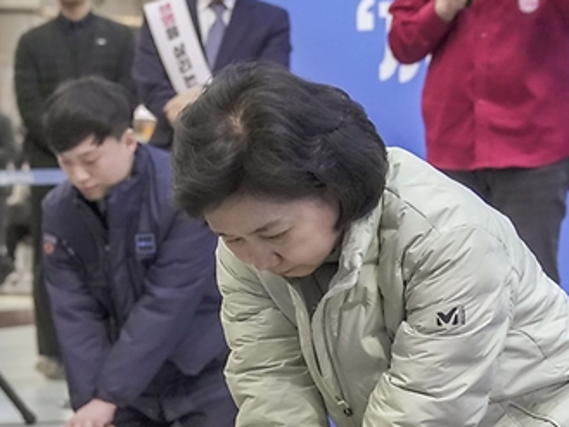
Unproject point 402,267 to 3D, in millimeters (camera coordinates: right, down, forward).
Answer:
(140, 64, 2159)

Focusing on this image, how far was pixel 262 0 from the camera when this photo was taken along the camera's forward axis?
18.7 feet

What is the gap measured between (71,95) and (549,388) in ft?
6.74

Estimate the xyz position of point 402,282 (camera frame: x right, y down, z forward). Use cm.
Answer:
(14, 8, 217)

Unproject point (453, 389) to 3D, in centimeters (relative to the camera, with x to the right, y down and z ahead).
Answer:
(20, 21, 213)

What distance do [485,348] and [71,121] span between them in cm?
213

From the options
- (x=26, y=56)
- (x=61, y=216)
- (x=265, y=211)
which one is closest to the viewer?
(x=265, y=211)

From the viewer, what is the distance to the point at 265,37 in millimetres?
5403

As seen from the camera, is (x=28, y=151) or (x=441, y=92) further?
(x=28, y=151)

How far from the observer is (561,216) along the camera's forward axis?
14.8 ft

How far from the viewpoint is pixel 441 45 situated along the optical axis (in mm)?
4602

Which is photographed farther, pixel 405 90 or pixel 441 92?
pixel 405 90

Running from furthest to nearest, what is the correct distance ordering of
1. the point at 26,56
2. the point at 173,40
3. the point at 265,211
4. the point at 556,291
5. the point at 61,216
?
the point at 26,56
the point at 173,40
the point at 61,216
the point at 556,291
the point at 265,211

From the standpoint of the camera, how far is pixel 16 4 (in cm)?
1656

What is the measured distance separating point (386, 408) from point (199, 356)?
240 centimetres

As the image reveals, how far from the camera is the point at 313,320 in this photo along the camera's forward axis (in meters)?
2.21

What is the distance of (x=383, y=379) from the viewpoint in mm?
2168

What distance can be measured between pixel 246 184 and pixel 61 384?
17.1ft

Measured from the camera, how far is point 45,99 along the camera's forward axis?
266 inches

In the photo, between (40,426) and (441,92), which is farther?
(40,426)

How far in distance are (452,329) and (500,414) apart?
0.73ft

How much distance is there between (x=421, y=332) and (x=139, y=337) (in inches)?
88.6

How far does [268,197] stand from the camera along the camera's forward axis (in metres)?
1.98
